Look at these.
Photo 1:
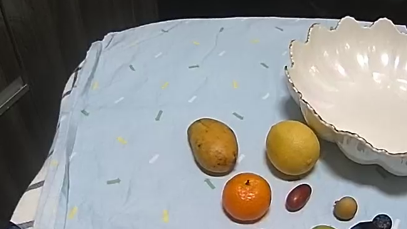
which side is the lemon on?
Right
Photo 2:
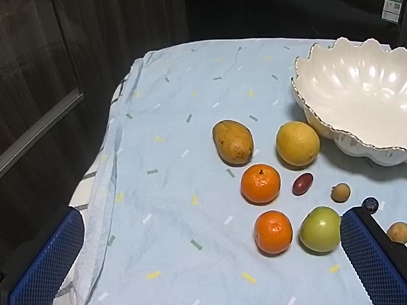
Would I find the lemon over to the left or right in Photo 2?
Right
